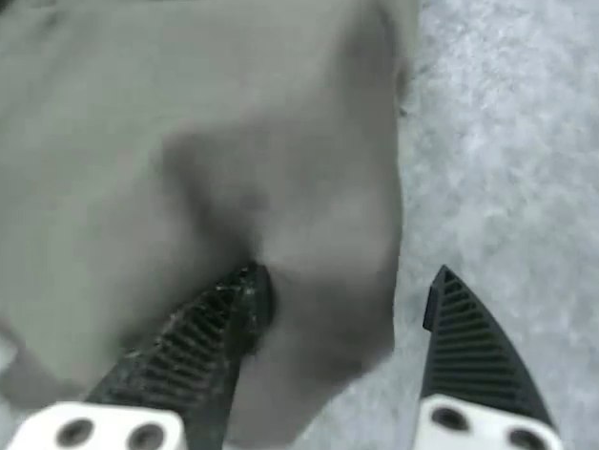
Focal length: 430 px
[request] Depth to the spot at (550, 348), please. In inches, please. Return JSON.
[reply] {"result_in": 6.3}
[request] How much distance separates the camera from the spot at (593, 146) (inches)? Return JSON.
[reply] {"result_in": 5.5}
[request] From the camera, how far is the spot at (506, 381) (inches)? Return JSON.
[reply] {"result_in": 3.4}
[request] Find the depth of the spot at (526, 279). In inches, please. Return JSON.
[reply] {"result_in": 6.0}
[request] How far into the scene is the spot at (471, 169), counting from the camera (inches)? Return JSON.
[reply] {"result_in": 5.7}
[request] Along the viewing direction, how far away is the spot at (556, 233) (inches)? Return JSON.
[reply] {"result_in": 5.9}
[request] Looking at this photo, what's the depth of the spot at (583, 332) (inches)? Return JSON.
[reply] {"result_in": 6.2}
